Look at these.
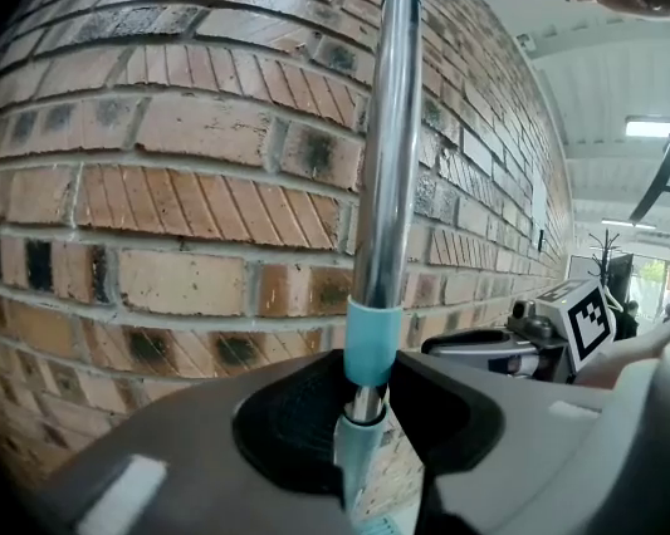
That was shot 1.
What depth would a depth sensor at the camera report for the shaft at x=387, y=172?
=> 6.5 cm
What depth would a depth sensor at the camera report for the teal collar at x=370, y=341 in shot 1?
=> 7.7 cm
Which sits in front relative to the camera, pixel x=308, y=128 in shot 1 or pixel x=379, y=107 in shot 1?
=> pixel x=379, y=107 in shot 1
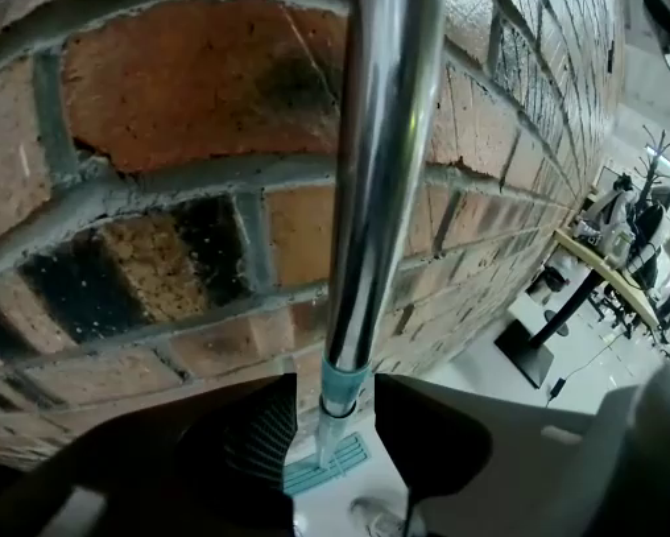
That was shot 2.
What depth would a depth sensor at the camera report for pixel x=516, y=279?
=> 56.7 cm
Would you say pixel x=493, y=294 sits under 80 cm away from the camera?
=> yes
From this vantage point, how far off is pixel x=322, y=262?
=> 9.9 cm
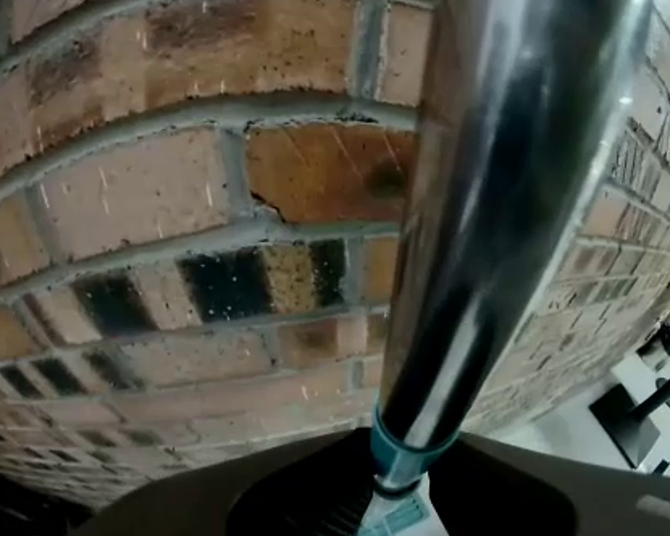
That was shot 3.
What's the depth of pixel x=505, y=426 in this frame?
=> 60.0 cm
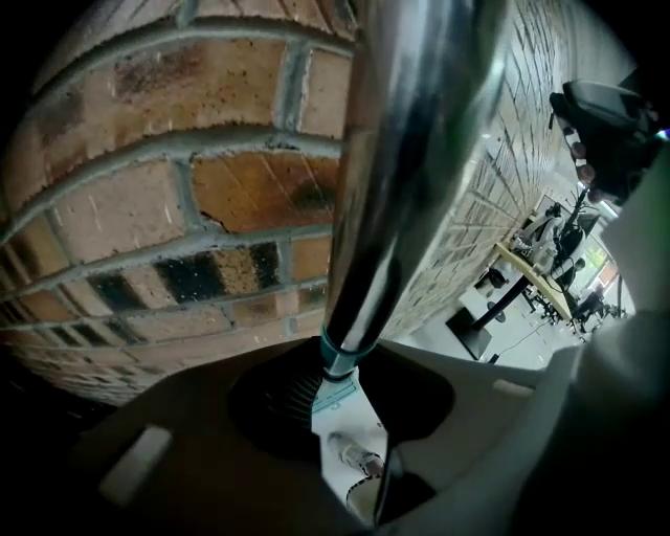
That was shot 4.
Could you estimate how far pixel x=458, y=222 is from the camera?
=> 23.6 cm
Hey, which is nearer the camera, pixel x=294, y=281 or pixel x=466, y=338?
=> pixel x=294, y=281
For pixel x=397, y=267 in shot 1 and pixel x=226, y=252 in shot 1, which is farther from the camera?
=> pixel x=226, y=252 in shot 1
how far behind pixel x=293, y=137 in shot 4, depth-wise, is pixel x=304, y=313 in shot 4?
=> 13.0 cm
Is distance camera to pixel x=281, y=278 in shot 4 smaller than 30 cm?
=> yes
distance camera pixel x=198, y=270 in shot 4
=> 9.5 cm
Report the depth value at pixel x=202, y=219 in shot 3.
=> 12.4 cm
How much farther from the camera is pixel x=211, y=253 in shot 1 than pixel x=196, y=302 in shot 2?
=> 6.4 cm
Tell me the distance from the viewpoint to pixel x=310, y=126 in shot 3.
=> 11.1 cm
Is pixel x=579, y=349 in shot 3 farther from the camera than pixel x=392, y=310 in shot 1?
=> yes
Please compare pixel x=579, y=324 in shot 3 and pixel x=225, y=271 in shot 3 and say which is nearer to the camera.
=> pixel x=225, y=271 in shot 3
